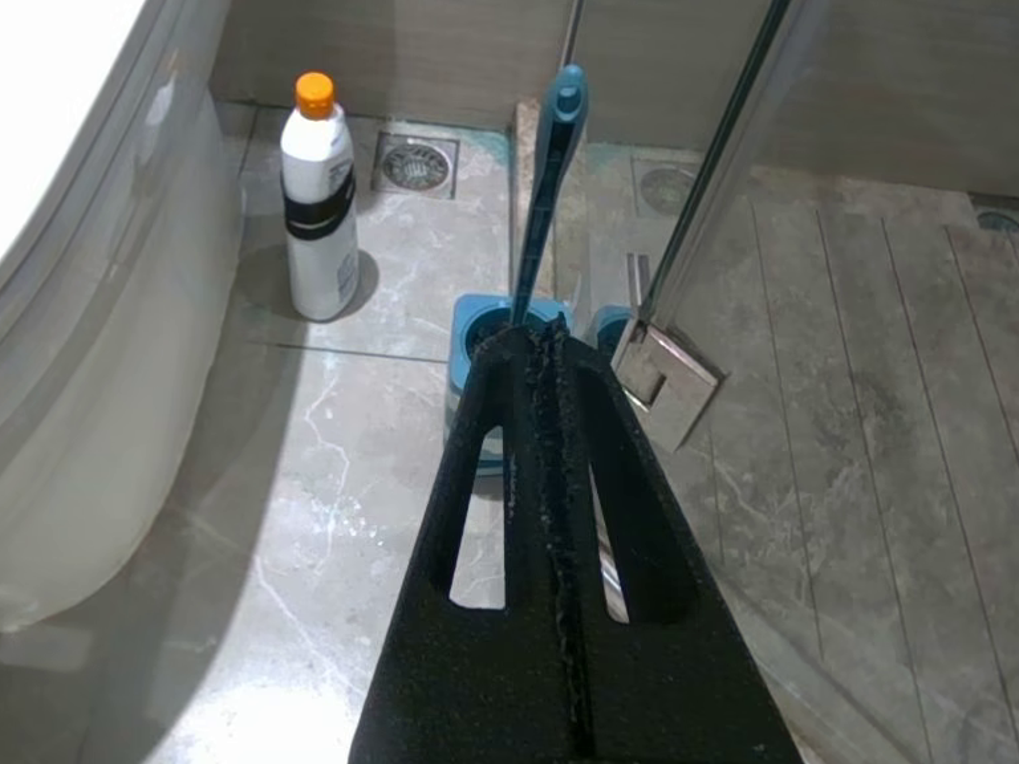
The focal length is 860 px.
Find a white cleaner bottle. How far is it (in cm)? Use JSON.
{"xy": [317, 154], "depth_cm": 73.6}
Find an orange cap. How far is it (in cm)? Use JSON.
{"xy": [311, 84], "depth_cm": 72.4}
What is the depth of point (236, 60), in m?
1.02
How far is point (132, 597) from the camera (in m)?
0.75
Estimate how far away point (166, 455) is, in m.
0.80
